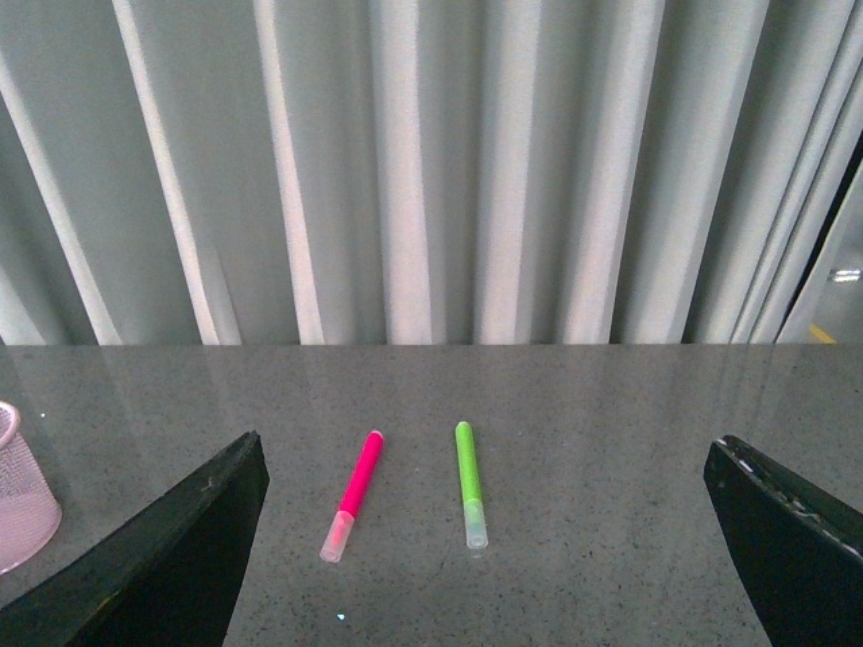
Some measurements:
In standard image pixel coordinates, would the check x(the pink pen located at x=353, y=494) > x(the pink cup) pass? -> yes
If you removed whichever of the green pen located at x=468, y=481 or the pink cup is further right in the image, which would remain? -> the pink cup
